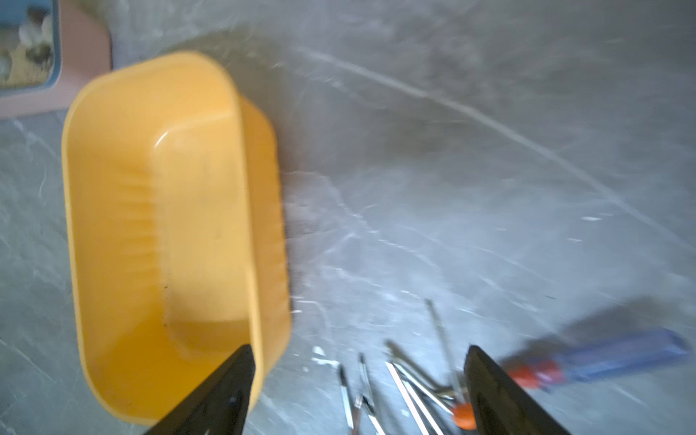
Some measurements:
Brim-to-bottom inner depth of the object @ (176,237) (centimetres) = 5.9
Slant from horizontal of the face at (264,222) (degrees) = 82
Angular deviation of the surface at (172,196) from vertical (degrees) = 90
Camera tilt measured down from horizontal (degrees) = 77
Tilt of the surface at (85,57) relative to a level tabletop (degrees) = 89
